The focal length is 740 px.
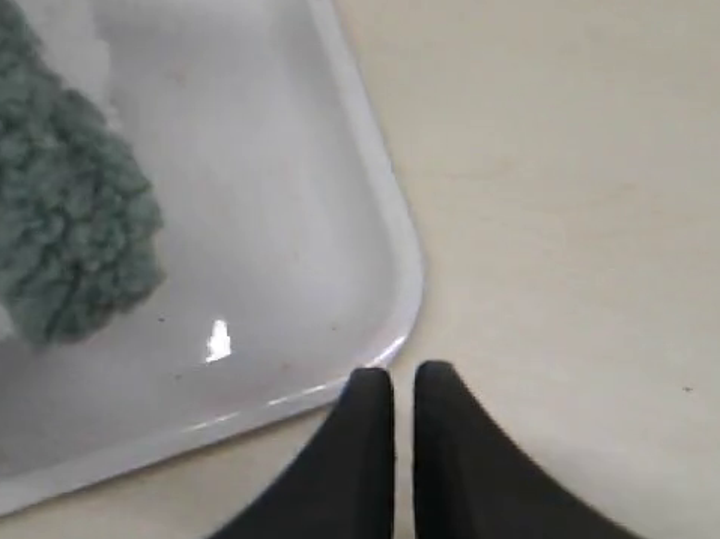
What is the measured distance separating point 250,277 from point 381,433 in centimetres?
10.9

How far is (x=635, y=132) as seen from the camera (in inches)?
7.85

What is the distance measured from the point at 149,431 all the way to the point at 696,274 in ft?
0.47

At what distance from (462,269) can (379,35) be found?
7.5 cm

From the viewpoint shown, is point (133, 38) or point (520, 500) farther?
point (133, 38)

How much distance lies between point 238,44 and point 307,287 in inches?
3.03

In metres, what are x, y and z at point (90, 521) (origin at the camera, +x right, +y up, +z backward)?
(-0.064, -0.060, -0.182)

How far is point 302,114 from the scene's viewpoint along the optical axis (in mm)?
207

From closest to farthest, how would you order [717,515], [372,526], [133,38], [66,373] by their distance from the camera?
[372,526] → [717,515] → [66,373] → [133,38]

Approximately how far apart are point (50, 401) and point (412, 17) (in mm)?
144

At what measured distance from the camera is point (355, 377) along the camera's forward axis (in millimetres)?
111

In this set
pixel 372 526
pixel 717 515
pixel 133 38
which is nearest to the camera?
pixel 372 526

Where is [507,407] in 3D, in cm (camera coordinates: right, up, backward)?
(3.6, -3.4, -18.2)

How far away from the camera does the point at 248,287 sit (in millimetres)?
195

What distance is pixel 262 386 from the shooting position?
0.19 meters

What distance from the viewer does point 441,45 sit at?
21.2 centimetres

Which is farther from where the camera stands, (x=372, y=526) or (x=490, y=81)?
(x=490, y=81)

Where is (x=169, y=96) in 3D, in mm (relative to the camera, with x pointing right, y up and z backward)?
(-54, 49, -212)

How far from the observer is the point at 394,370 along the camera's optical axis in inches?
7.27

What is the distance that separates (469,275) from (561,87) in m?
0.06

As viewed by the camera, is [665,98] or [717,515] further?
[665,98]

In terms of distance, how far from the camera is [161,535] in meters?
0.18

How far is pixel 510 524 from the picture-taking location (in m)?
0.07
